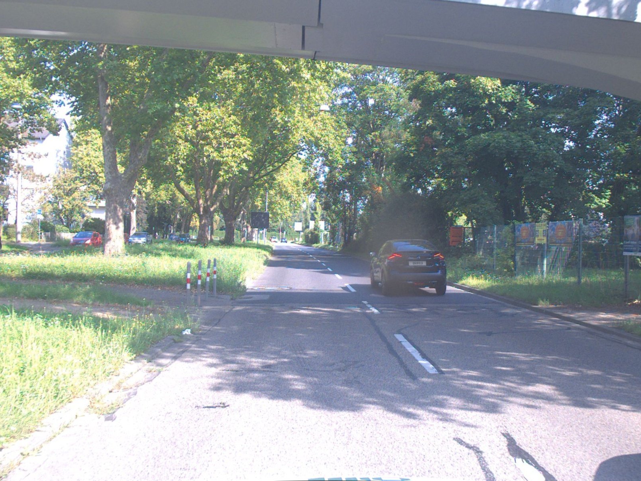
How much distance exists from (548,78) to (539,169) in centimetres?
1361

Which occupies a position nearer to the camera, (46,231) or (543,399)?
(543,399)

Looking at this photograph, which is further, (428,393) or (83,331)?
(83,331)

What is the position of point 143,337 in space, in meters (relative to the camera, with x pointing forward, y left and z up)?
(8.71, 2.38, -1.24)

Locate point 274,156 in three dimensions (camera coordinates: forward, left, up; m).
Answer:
(55.31, 3.91, 6.82)

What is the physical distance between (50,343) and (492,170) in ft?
78.4

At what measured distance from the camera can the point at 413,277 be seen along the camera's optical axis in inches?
674

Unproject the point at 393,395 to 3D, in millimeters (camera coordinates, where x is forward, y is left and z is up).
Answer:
(6388, -720, -1455)

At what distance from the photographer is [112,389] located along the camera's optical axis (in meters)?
6.41

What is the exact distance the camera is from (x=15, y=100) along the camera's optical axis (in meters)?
38.3

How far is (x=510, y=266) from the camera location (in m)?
22.4

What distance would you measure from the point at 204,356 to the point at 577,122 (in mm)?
21490

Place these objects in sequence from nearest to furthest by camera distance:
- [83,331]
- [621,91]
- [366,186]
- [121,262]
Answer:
[83,331]
[621,91]
[121,262]
[366,186]

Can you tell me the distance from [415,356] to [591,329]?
13.7 feet

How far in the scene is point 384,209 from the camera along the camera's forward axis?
129 ft

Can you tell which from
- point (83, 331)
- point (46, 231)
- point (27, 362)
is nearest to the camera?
point (27, 362)

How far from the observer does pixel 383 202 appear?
40.9 meters

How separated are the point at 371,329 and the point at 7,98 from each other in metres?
34.5

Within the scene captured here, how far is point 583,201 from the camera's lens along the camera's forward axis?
27.7 meters

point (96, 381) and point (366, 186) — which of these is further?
point (366, 186)

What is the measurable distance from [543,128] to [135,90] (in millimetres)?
18977

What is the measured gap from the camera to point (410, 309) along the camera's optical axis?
47.0 feet

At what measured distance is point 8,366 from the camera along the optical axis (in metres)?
5.99
